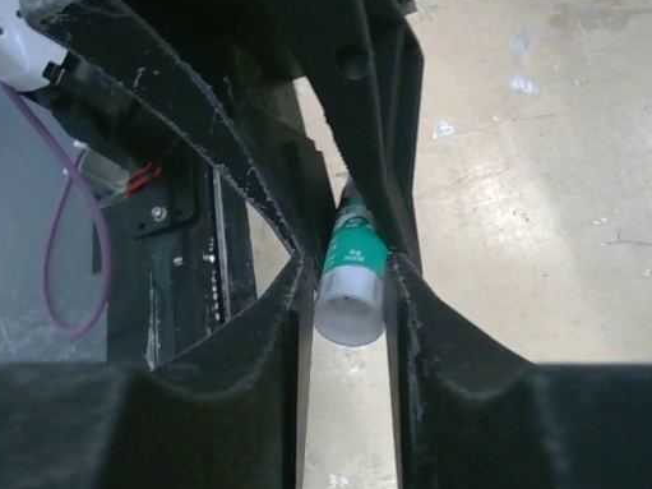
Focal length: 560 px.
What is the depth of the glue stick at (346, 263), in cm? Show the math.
True span ≈ 1.6 cm
Opposite edges: (326, 262), (384, 265)
Span in pixels = √((384 - 326)² + (265 - 262)²) = 58 px
Depth = focal length · true span / span in pixels = 560 · 1.6 / 58 = 15.4 cm
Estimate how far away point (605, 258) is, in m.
0.361
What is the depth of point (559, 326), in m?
0.356
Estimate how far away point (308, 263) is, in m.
0.159
